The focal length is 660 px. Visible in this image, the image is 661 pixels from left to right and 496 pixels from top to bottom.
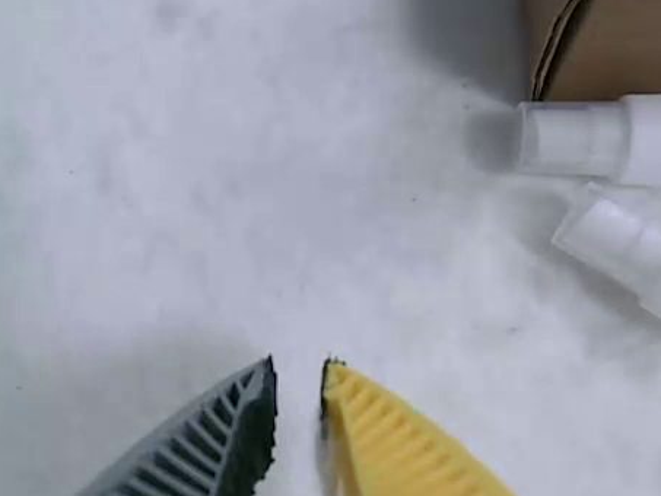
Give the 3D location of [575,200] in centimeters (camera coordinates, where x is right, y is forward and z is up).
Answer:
(6.4, 17.3, 1.2)

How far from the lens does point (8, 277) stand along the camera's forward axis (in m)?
0.175

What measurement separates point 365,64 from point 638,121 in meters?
0.074

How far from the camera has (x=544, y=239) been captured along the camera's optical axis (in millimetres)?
167

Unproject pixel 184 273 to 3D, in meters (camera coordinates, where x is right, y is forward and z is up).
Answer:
(-0.038, 0.173, -0.007)

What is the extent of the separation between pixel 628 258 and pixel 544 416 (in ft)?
0.145

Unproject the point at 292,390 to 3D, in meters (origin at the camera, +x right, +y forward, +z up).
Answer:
(-0.009, 0.161, -0.035)

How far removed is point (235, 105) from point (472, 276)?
8.2cm

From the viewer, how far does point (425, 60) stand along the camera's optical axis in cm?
18.9

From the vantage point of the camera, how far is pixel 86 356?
167 millimetres

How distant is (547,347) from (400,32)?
0.096 meters

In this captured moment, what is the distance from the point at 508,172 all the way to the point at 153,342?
0.102 meters

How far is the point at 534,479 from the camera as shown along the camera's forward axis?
0.152m

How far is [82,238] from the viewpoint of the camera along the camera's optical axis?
17.7cm

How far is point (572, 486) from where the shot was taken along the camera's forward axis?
0.152 metres

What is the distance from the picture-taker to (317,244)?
173 mm

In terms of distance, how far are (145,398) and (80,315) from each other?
2.8 centimetres

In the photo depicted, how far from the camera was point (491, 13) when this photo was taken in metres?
0.189
